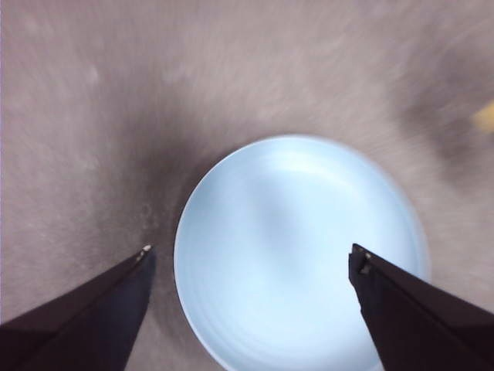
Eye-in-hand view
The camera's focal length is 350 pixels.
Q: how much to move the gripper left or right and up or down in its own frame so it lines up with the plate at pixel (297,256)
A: right: 0.036 meters; down: 0.082 meters
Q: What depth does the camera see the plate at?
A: 0.286 meters
